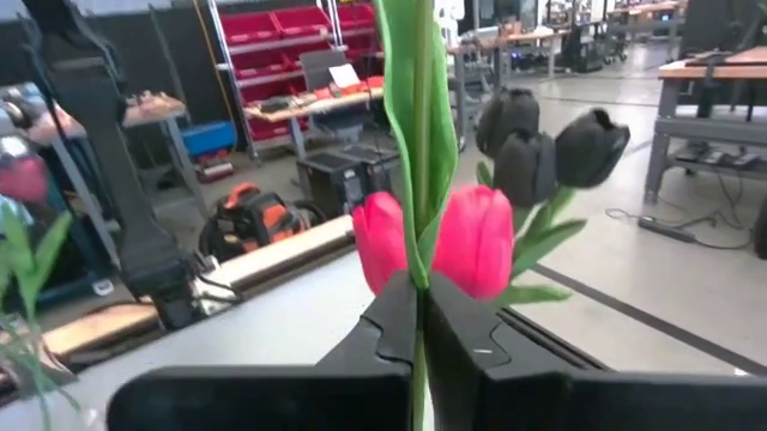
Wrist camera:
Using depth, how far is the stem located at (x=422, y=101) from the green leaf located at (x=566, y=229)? About 19.2 cm.
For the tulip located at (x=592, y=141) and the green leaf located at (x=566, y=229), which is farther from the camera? The green leaf.
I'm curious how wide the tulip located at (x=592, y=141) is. About 3.7 cm.
